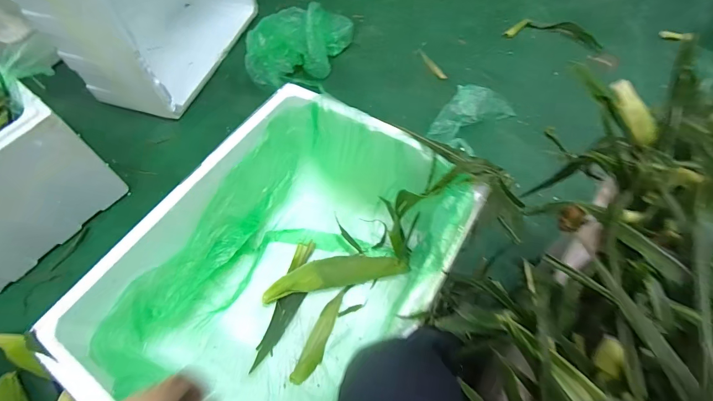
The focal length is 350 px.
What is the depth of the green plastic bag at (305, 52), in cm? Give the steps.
Edges: (245, 38), (353, 38)
True span ≈ 34.9 cm
Apparent span = 353 - 245 = 108 px
Depth = focal length × true span / apparent span = 350 × 34.9 / 108 = 113.1 cm
